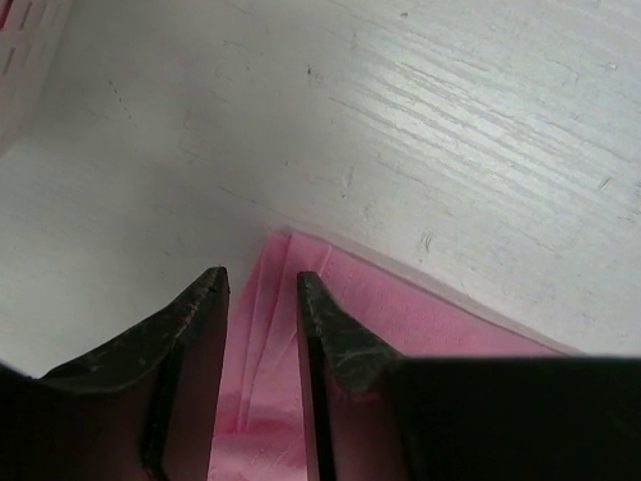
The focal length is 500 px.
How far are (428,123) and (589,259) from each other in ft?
0.22

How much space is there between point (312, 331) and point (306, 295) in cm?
2.3

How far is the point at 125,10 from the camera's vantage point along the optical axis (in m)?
0.14

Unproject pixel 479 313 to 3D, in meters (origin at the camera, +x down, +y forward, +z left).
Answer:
(0.024, 0.170, -0.052)

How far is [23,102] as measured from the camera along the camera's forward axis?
0.13 meters

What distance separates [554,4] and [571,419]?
143 millimetres

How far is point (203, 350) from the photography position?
0.11m

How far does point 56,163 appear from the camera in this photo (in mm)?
157

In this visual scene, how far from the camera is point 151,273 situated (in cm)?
16.7

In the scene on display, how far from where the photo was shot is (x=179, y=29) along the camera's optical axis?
14.5 cm

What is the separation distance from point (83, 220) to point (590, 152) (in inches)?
6.38

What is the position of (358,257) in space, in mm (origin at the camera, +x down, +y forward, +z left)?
(5, 165, -12)

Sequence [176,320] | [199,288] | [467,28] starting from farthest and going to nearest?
[467,28], [199,288], [176,320]

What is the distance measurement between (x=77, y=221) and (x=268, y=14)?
92mm

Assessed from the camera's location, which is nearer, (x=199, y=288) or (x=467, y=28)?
(x=199, y=288)

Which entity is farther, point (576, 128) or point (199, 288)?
point (576, 128)

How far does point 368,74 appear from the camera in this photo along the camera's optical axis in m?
0.15

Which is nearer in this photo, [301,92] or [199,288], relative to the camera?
[199,288]

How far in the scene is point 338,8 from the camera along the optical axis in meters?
0.14

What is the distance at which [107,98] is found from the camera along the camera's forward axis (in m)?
0.15

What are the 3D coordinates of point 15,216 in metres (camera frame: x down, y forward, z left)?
(-0.008, 0.162, 0.104)

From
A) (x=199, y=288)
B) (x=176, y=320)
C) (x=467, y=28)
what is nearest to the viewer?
(x=176, y=320)
